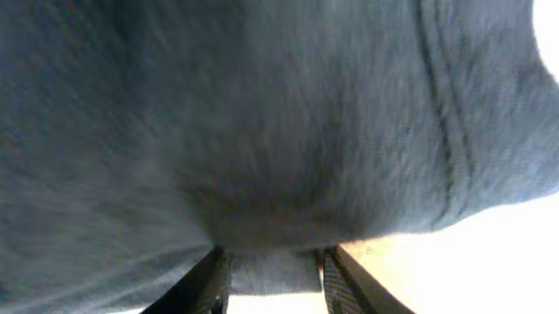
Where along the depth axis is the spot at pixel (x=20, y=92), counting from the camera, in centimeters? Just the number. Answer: 7.2
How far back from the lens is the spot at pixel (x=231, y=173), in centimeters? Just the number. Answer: 8.5
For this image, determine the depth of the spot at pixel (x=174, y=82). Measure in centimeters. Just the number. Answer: 7.3
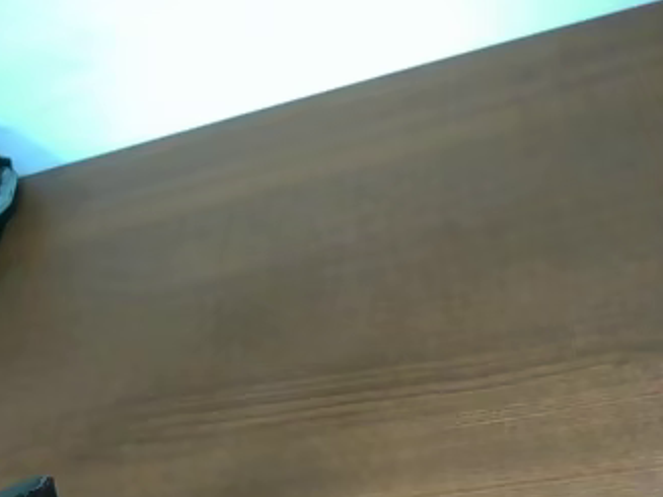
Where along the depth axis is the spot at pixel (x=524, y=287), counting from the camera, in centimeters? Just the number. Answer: 50.0
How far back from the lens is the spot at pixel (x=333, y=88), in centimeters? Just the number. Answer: 76.2
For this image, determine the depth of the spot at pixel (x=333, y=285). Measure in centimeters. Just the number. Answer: 56.8
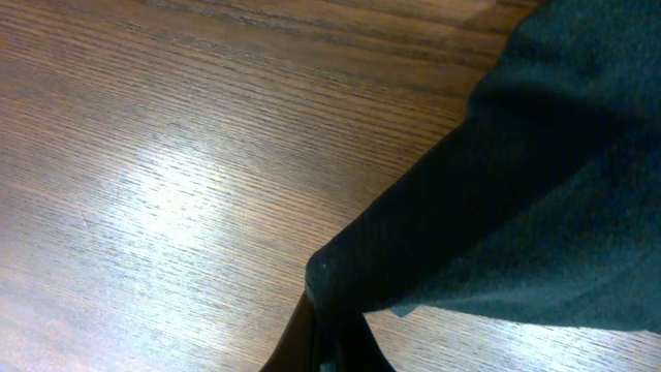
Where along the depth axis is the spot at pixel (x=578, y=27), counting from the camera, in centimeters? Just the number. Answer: 9.9
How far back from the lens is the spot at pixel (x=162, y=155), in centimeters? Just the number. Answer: 15.5
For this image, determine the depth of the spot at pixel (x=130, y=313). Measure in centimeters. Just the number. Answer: 21.0
